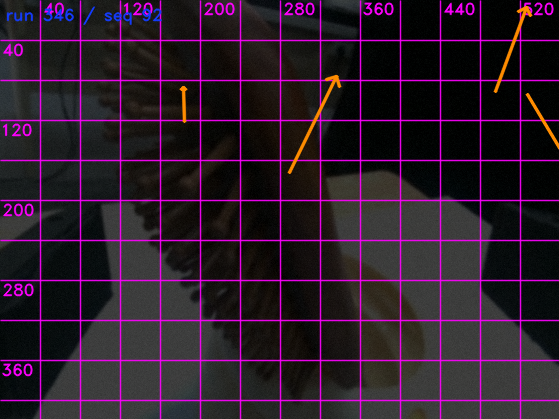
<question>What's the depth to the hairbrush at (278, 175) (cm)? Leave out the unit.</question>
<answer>6.6</answer>
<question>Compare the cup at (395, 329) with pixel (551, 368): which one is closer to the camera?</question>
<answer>cup at (395, 329)</answer>
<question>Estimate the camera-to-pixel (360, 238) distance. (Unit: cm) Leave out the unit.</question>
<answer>40.6</answer>
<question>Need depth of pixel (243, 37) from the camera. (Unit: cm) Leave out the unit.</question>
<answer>6.1</answer>
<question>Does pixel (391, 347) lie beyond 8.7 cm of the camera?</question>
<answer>yes</answer>
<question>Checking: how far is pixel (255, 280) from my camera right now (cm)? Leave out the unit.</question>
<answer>8.0</answer>
